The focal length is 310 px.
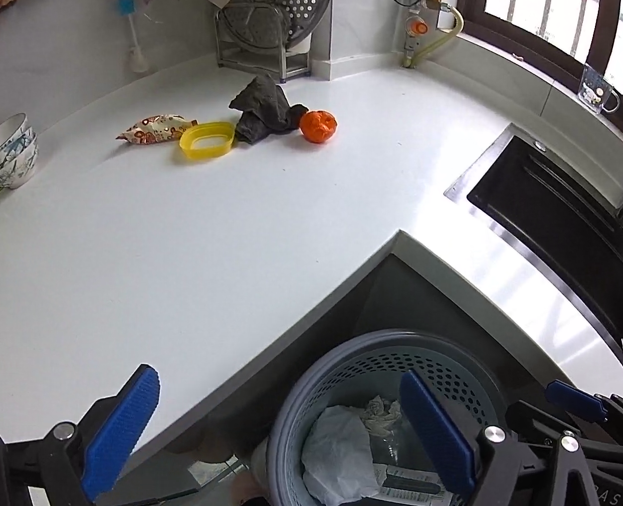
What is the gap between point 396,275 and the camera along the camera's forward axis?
39.0 cm

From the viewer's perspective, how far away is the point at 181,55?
1.745 feet

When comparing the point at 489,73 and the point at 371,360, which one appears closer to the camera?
the point at 371,360

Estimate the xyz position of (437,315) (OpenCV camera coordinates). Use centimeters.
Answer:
(15.9, 7.4, 35.4)

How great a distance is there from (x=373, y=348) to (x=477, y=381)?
0.434 feet

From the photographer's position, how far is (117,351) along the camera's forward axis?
199mm

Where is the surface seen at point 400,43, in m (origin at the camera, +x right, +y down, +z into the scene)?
(0.250, -0.559, 0.655)

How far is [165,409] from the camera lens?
0.178 meters

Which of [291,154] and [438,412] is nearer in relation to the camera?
[438,412]

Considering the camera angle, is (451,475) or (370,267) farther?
(370,267)

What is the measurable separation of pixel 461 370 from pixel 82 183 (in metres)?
0.540

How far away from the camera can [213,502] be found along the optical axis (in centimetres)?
66.6

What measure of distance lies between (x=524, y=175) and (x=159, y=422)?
22.74 inches

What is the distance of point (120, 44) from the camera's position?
414 millimetres

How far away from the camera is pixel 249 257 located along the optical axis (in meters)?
0.265

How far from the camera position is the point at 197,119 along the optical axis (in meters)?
0.430

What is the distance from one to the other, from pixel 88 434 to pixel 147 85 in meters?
0.677

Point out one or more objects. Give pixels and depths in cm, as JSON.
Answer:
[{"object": "dark rag", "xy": [262, 107], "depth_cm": 36.8}, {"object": "orange peel", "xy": [318, 126], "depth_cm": 36.1}, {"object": "patterned snack wrapper", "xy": [155, 129], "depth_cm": 37.0}, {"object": "yellow lid", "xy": [208, 140], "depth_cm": 38.6}, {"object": "steamer rack", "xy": [265, 22], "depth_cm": 46.6}, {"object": "white counter", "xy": [179, 258], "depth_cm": 26.0}]
